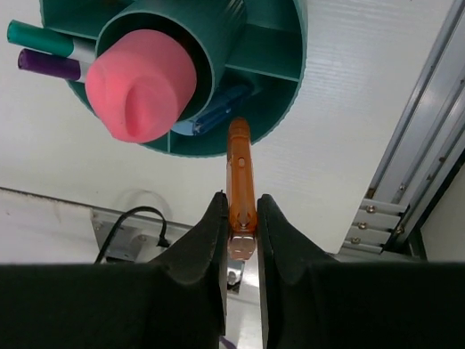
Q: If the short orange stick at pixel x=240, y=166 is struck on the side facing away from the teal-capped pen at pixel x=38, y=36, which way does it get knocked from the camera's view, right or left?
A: left
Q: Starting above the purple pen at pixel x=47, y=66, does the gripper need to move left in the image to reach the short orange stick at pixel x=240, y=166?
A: no
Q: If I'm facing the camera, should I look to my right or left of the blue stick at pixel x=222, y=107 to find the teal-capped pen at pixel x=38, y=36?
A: right
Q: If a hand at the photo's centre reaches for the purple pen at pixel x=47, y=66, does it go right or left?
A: left
